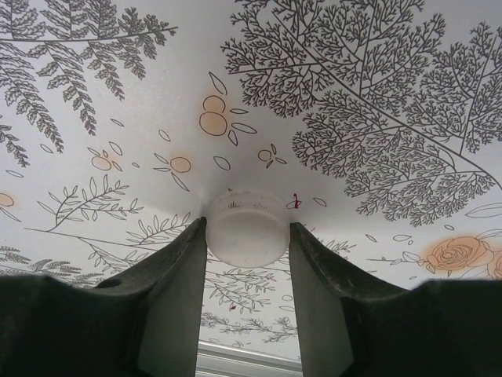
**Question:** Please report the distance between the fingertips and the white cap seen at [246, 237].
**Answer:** 1.1 centimetres

